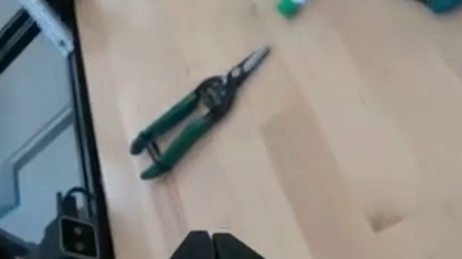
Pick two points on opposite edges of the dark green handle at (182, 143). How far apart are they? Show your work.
Real size ≈ 8.2 cm
Edge pixels: (147, 179), (207, 119)
Apparent size = √((207 − 147)² + (179 − 119)²) = 85 px
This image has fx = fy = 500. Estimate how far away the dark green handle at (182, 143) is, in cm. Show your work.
Depth = focal length × real size / apparent size = 500 × 8.2 / 85 = 48.2 cm
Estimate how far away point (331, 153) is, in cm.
36.9
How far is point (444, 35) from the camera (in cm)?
34.0
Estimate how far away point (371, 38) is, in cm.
37.8
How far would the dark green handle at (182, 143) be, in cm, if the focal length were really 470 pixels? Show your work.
Depth = focal length × real size / apparent size = 470 × 8.2 / 85 = 45.3 cm
